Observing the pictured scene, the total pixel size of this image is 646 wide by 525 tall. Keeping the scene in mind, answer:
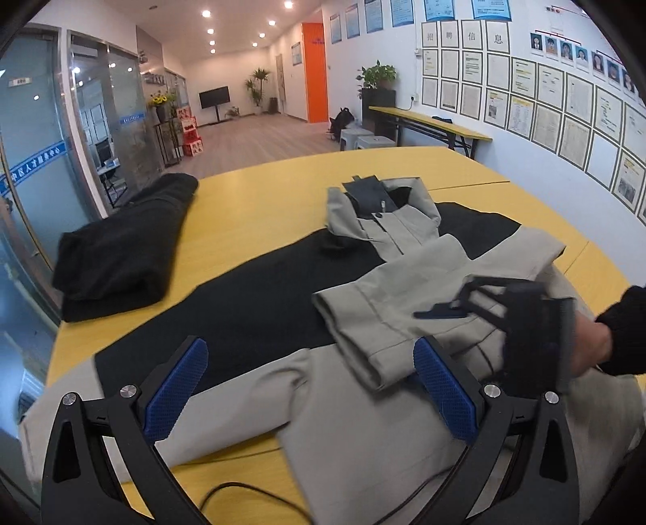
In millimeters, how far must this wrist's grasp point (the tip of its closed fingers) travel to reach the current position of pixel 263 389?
126

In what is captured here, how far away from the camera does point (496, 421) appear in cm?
4.6

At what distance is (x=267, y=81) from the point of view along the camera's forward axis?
5249 millimetres

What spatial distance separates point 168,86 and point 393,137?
4403 mm

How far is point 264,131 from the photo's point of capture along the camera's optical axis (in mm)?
4391

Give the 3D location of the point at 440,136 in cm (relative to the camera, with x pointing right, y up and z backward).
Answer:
(108.0, 108.3, -165.0)

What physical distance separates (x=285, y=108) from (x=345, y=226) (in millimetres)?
6819

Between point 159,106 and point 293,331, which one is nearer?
point 293,331

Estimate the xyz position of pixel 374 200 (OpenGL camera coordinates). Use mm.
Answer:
(128, 134, -473)

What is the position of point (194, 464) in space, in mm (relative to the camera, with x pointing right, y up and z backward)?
(-113, -191, -164)

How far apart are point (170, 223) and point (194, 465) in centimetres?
38.6

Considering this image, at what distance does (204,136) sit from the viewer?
4881 millimetres

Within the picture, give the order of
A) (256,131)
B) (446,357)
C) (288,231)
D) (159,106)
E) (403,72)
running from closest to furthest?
(446,357) → (288,231) → (403,72) → (159,106) → (256,131)

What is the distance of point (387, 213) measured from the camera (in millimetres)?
456

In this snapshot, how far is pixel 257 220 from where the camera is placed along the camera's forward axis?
18.95 inches

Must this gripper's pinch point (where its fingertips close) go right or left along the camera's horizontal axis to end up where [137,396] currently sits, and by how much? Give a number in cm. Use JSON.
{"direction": "left", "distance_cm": 5.7}

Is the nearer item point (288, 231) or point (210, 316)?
point (210, 316)

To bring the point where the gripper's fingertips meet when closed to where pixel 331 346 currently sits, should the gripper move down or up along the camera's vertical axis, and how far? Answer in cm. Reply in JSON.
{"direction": "down", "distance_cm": 4.8}

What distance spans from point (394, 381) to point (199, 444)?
191mm

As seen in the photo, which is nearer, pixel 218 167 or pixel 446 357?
pixel 446 357

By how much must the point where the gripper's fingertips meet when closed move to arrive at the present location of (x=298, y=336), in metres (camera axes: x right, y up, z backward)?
(-0.013, -0.041, -0.138)

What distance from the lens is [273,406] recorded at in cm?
20.3

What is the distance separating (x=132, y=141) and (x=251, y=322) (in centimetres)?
347.7

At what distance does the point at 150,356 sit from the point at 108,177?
3.450 meters

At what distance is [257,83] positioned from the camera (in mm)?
5202

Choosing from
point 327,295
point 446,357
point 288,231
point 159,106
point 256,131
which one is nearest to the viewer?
point 446,357

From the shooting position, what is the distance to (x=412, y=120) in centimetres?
174.2
